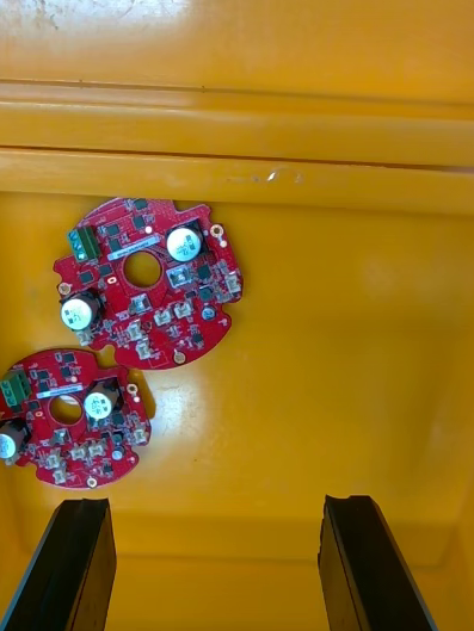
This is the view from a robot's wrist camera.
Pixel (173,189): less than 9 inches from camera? yep
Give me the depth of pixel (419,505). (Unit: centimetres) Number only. 32.0
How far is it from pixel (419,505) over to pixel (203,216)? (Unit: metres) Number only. 0.241
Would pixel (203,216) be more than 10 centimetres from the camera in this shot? yep
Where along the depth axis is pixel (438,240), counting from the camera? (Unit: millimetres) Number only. 239
